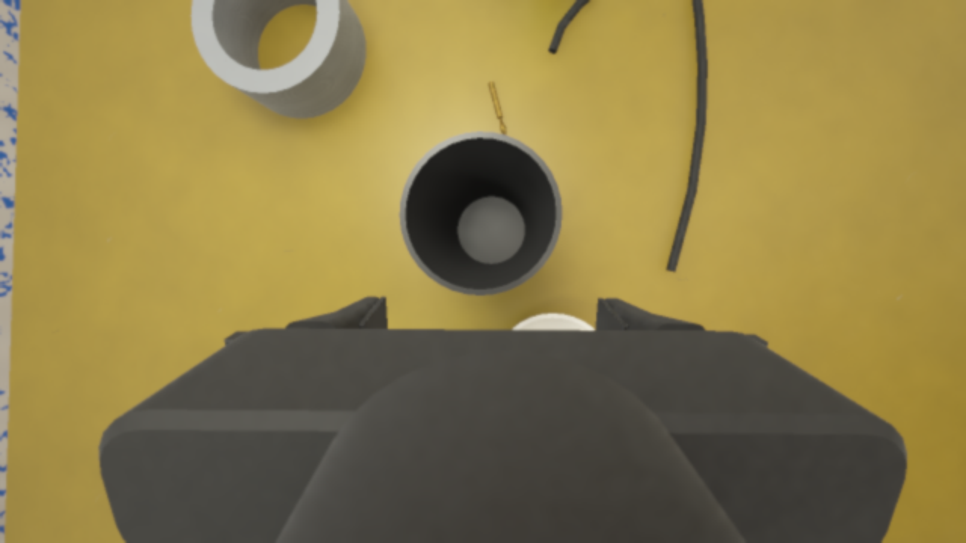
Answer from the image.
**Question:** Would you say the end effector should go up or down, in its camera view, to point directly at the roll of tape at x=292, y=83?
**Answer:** Up.

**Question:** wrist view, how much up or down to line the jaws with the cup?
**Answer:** Up 2.0 cm.

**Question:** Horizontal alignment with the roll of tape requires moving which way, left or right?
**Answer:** Left.

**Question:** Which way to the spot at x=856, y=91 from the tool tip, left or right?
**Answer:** Right.

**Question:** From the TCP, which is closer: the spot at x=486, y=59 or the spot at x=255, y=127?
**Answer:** The spot at x=486, y=59.

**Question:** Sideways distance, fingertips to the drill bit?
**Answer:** Right 0.7 cm.

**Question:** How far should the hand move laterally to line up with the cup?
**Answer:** Left 0.6 cm.

